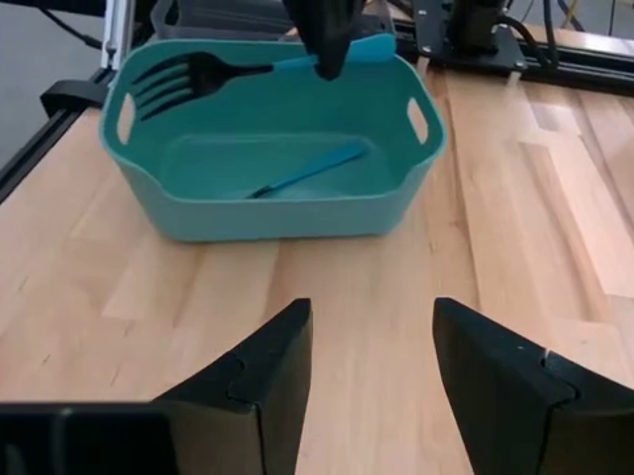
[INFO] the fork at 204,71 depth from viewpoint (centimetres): 33
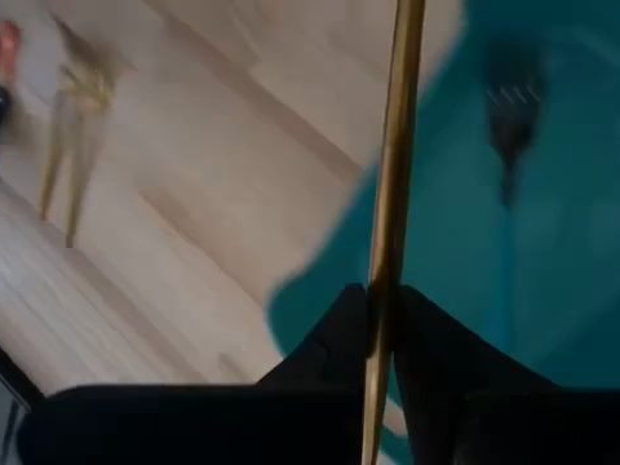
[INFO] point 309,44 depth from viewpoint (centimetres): 24
